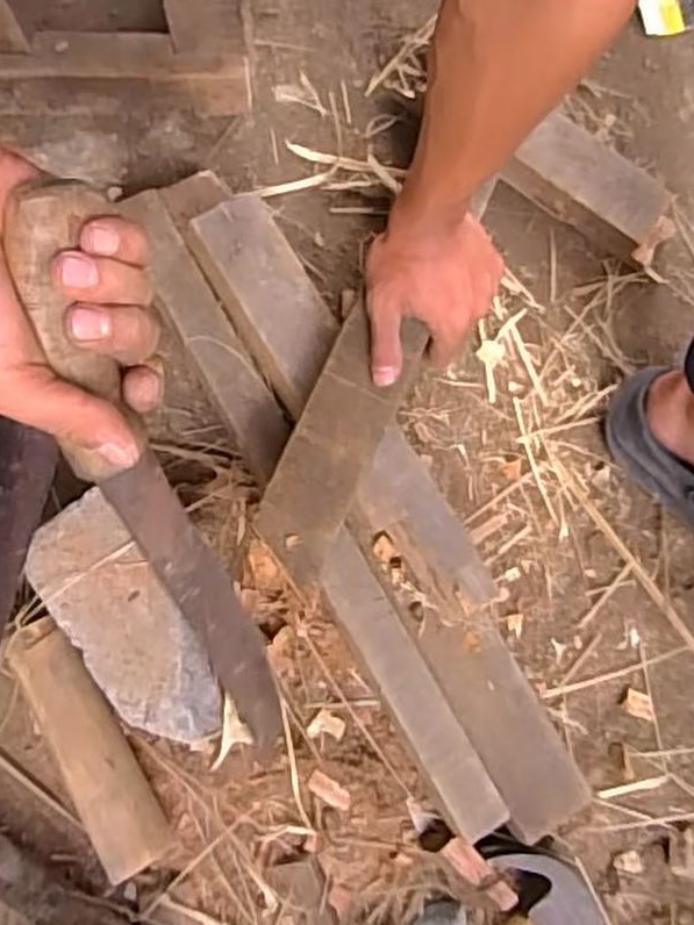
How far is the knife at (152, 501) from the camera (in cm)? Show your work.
Edge pixels: (60, 179), (255, 741)
Actual span across the view ≈ 28.1 cm
Apparent span = √((255 − 60)² + (741 − 179)²) = 595 px
Focal length ≈ 840 px
Distance from the camera = focal length × actual span ÷ apparent span = 840 × 28.1 ÷ 595 = 39.7 cm
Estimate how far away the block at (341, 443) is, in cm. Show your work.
Edge pixels: (414, 319), (289, 573)
Actual span across the view ≈ 19.0 cm
Apparent span = √((414 − 289)² + (573 − 319)²) = 283 px
Distance from the camera = focal length × actual span ÷ apparent span = 840 × 19.0 ÷ 283 = 56.4 cm
